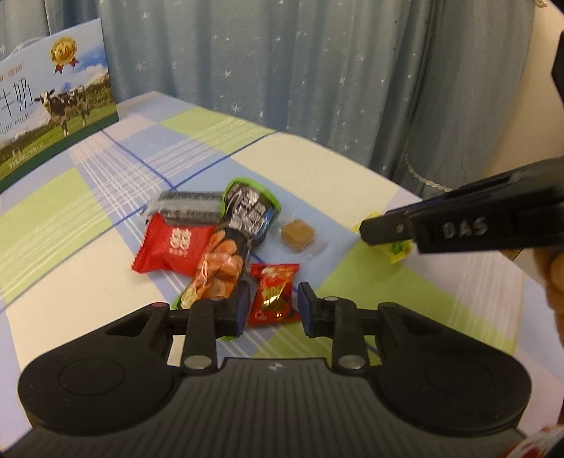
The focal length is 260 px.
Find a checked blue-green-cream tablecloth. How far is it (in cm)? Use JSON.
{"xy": [71, 254], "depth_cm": 18.6}
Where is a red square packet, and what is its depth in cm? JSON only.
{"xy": [173, 248], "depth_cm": 16.9}
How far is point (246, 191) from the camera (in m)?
0.19
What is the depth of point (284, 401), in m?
0.05
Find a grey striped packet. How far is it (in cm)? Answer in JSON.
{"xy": [187, 208], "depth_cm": 20.1}
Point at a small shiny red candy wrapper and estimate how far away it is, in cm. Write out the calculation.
Position in the image: (275, 296)
Edges: (273, 264), (273, 325)
Span in pixels = 325 - 264 = 61 px
Actual span: about 4.0 cm
Distance = focal length * actual span / span in pixels = 260 * 4.0 / 61 = 17.0 cm
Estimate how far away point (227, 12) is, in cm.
50.9
